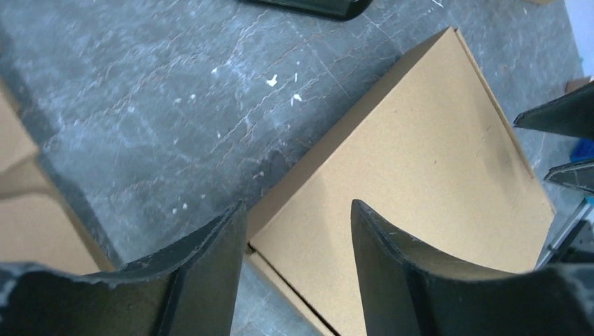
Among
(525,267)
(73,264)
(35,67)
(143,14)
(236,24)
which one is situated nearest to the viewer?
(73,264)

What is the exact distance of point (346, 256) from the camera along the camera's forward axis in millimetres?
193

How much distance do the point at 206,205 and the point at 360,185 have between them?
108mm

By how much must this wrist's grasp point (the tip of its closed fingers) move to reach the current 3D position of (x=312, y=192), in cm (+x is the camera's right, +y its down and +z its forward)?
(0.8, -0.4, 3.5)

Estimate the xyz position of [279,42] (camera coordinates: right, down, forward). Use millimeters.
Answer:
(-19, -105, 250)

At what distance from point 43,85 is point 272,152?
0.149 metres

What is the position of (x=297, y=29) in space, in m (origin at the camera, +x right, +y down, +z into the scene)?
(-0.004, -0.120, 0.259)

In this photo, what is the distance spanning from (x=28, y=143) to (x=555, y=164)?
2.037 ft

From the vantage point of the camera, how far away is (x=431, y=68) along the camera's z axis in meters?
0.246

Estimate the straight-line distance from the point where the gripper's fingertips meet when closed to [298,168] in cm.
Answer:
7.2

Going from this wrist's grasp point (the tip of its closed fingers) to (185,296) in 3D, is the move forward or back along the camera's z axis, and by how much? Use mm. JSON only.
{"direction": "back", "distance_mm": 81}

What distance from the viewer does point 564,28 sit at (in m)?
0.519

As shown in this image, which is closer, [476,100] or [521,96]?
[476,100]

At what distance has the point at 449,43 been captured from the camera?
10.21 inches

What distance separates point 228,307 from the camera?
0.357ft

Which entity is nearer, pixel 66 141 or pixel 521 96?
pixel 66 141

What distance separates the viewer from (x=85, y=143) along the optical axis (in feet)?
0.599

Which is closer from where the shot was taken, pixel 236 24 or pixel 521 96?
pixel 236 24

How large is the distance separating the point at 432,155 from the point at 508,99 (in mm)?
269

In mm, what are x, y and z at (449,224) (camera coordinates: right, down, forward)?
(119, 45, 242)

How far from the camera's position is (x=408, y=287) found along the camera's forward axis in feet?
0.225

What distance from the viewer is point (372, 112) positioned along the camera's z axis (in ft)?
0.696

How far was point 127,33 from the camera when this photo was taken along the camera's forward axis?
19.8cm

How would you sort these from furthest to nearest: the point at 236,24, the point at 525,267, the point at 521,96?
the point at 521,96 → the point at 525,267 → the point at 236,24

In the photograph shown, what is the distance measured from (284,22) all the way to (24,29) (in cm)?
17.2

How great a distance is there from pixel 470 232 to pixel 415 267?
8.72 inches

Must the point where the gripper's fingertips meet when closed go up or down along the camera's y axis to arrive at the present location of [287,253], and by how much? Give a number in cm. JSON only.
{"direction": "down", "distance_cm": 3.0}
